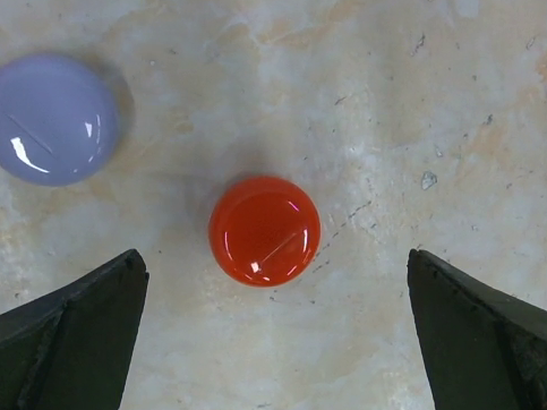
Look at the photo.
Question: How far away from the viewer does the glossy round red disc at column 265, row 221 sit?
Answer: Roughly 18.5 centimetres.

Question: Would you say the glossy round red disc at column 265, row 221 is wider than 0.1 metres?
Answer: Nope

